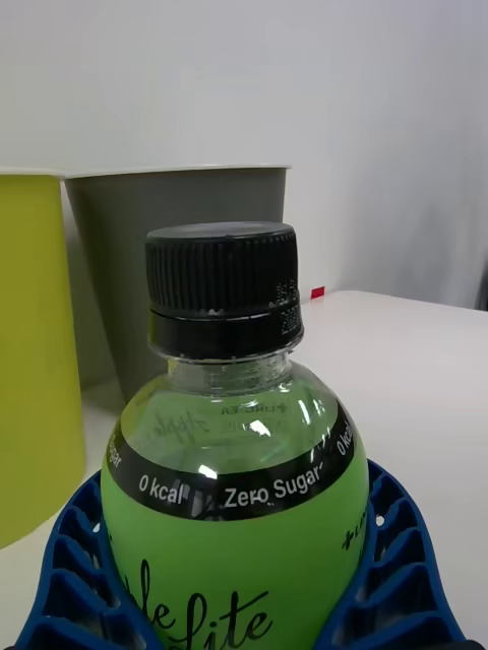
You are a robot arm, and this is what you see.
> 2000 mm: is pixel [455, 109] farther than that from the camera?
nope
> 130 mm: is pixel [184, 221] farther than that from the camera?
yep
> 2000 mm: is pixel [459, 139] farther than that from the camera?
nope
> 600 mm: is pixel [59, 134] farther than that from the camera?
nope
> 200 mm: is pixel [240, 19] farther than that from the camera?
yep
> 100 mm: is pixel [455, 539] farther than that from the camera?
yep
